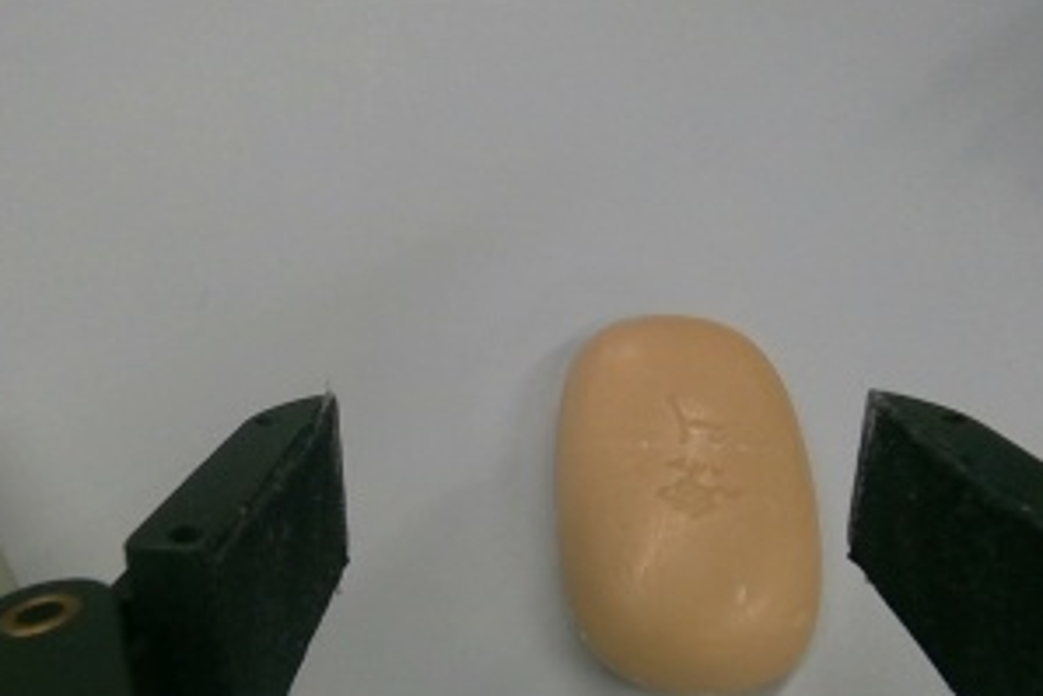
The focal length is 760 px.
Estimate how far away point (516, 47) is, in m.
0.28
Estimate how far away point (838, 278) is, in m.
0.23
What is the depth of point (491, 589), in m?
0.17
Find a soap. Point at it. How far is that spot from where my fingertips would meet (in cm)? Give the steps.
Where the fingertips would meet: at (586, 449), depth ≈ 11.4 cm
Soap: at (687, 526), depth ≈ 15.8 cm
Forward = object depth − fingertip depth = 15.8 − 11.4 = 4.4 cm
Right of the fingertips ≈ 2.5 cm
Down from the fingertips ≈ 1.9 cm
Straight-line distance = √(forward² + right² + down²) = √(4.4² + 2.5² + 1.9²) = 5.4 cm
